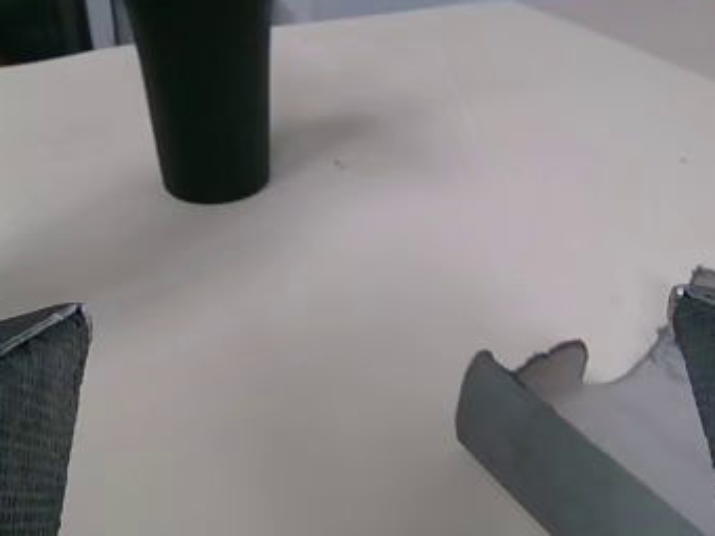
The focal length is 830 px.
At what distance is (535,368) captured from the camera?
0.942ft

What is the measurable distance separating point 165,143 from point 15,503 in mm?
378

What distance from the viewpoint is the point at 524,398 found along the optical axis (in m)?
0.251

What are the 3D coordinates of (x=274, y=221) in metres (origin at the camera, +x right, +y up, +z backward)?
(-0.044, 0.024, -0.433)

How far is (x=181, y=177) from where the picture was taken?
0.442 metres

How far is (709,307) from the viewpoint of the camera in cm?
9.7

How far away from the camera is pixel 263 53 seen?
0.422m

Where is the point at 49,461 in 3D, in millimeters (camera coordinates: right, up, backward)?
(-32, -20, -84)

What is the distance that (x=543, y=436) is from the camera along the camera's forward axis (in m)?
0.247

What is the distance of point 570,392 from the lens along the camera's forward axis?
30.9 cm

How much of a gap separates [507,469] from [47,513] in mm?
205

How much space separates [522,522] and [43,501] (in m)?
0.209

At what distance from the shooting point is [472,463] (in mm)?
286

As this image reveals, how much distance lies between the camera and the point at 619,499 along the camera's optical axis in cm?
22.7

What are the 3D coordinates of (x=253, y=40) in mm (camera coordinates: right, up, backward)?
(-52, 112, -410)
